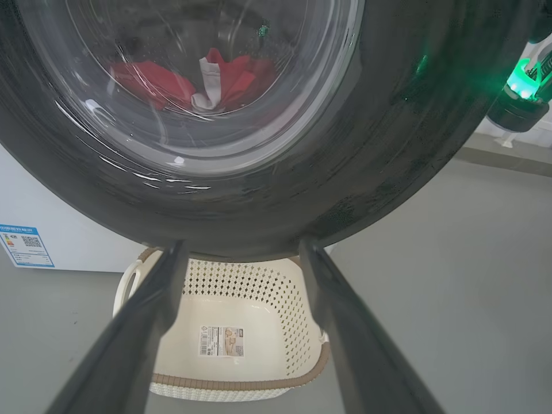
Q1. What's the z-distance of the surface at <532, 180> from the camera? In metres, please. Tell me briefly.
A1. Depth: 1.490 m.

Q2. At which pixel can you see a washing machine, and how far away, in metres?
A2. <8, 190>, 0.347 m

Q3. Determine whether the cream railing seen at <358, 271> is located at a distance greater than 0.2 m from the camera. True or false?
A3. I don't see the cream railing anywhere in the frame.

